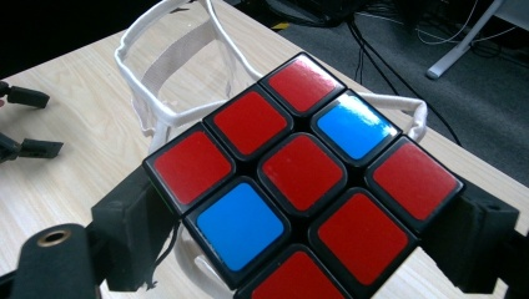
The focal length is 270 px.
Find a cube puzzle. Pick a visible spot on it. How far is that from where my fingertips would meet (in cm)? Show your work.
Where the fingertips would meet: at (285, 165), depth ≈ 11.2 cm
Cube puzzle: at (306, 193), depth ≈ 5.5 cm
Forward = object depth - fingertip depth = 5.5 - 11.2 = -5.7 cm
Right of the fingertips ≈ 0.0 cm
Down from the fingertips ≈ 0.2 cm
Total distance = sqrt(forward^2 + right^2 + down^2) = sqrt((-5.7)^2 + 0.0^2 + 0.2^2) = 5.7 cm
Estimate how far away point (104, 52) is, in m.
0.47
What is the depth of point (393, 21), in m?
1.91
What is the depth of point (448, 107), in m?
1.46
